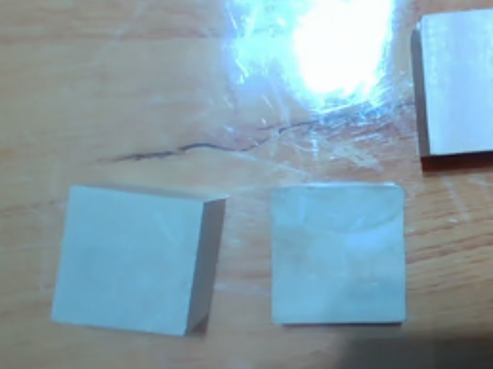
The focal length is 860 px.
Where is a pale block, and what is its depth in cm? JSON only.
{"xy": [337, 220], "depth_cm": 36.7}
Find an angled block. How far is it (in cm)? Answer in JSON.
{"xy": [486, 50], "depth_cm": 36.8}
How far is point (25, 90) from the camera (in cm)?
42.7
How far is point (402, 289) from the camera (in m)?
0.37
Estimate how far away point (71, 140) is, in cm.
42.7
